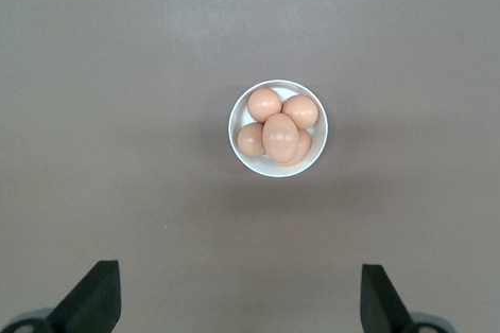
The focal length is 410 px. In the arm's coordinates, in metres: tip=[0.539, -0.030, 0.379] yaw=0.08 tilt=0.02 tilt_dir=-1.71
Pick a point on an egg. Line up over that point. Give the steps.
Egg: pixel (279, 137)
Spot straight below the gripper: (260, 134)
Error right in the image ≈ 0.023 m
Error up in the image ≈ -0.001 m
Image right, in the arm's axes = (cos(yaw), sin(yaw)) = (cos(0.08), sin(0.08)) = (0.997, 0.080)
Image up, in the arm's axes = (-sin(yaw), cos(yaw)) = (-0.080, 0.997)
Move = error right * image right + error up * image up = 0.023 * (0.997, 0.080) + (-0.001) * (-0.080, 0.997) = (0.023, 0.001) m
New position = tip + move = (0.539, -0.030) + (0.023, 0.001) = (0.562, -0.029) m
Length of the move = sqrt(0.023^2 + 0.001^2) = 0.023 m
Lined up before moving (within 0.02 m)? 0.023 >= 0.02, so no
